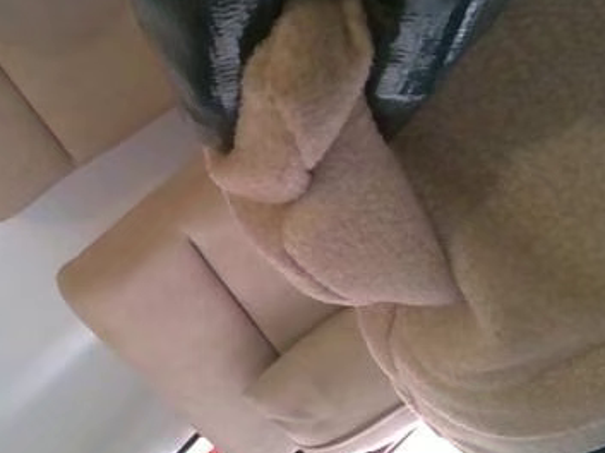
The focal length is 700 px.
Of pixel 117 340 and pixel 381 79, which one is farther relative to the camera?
pixel 117 340

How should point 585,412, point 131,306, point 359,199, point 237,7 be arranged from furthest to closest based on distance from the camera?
point 131,306 > point 585,412 > point 359,199 > point 237,7

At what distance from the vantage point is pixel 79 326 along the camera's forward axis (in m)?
1.312

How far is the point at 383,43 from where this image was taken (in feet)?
0.226

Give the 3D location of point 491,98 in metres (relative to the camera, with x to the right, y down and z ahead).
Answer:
(0.026, -0.018, 0.098)

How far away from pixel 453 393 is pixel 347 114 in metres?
0.085

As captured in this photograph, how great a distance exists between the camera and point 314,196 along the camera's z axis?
0.283 ft

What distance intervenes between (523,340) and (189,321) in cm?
79.0

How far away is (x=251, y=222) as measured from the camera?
0.096 meters

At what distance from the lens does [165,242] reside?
850 mm

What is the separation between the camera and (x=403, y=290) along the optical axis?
0.106 m

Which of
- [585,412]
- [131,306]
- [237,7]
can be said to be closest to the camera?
[237,7]

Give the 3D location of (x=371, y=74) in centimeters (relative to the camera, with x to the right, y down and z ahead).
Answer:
(0.7, -1.6, 7.3)

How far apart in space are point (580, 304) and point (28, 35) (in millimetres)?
961

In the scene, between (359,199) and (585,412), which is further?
(585,412)

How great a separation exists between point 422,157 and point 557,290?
0.032m

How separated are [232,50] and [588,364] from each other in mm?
93

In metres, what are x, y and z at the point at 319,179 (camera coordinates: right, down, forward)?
(0.002, -0.006, 0.084)

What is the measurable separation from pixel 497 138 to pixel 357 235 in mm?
27

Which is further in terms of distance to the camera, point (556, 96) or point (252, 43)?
point (556, 96)

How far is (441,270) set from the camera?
0.353 feet

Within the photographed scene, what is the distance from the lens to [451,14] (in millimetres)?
66

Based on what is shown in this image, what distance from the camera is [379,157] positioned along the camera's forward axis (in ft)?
0.279
